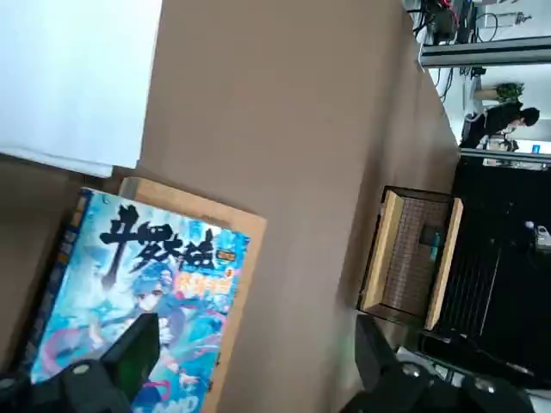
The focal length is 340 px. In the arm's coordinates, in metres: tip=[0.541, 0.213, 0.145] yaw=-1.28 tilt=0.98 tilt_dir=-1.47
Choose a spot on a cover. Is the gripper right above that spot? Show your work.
Cover: at (141, 284)
Where the gripper would land: (129, 263)
Offset right in the image ≈ 0.006 m
Offset up in the image ≈ -0.018 m
Image right, in the arm's axes = (cos(yaw), sin(yaw)) = (cos(-1.28), sin(-1.28)) = (0.287, -0.958)
Image up, in the arm's axes = (-sin(yaw), cos(yaw)) = (0.958, 0.287)
Move = offset right × image right + offset up × image up = 0.006 × (0.287, -0.958) + (-0.018) × (0.958, 0.287) = (-0.016, -0.011) m
New position = tip + move = (0.541, 0.213) + (-0.016, -0.011) = (0.525, 0.202) m
Length of the move = √((-0.016)² + (-0.011)²) = 0.019 m
Lined up (within 0.02 m)? 0.019 < 0.02, so yes
